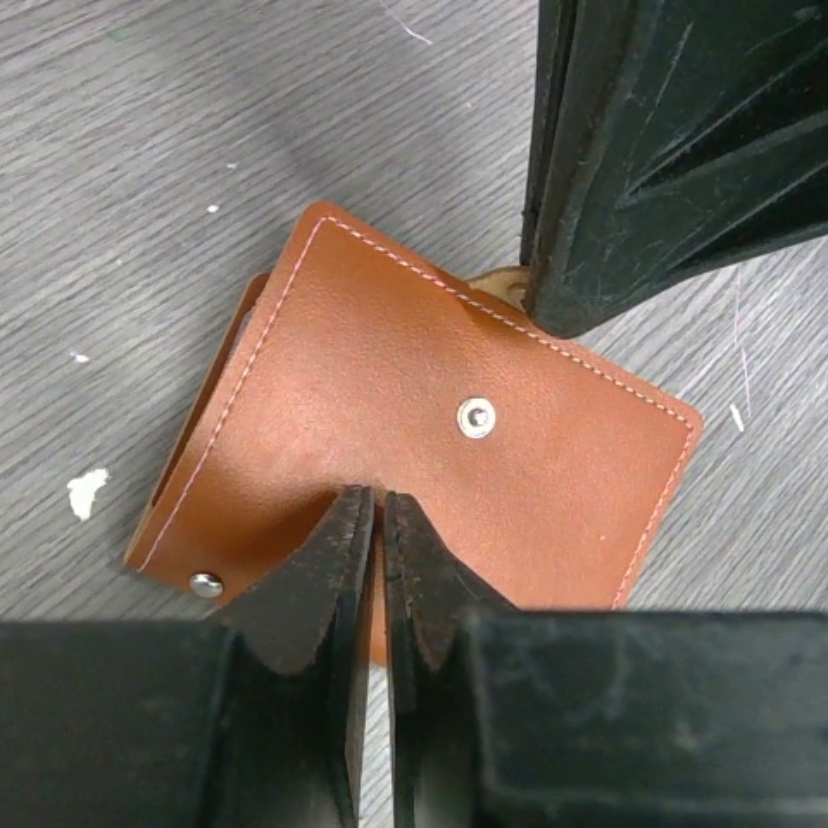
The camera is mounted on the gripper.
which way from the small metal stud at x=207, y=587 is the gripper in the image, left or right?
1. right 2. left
1
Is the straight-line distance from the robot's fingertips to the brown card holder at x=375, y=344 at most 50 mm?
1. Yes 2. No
1
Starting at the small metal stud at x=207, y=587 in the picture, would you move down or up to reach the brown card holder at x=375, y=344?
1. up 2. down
1
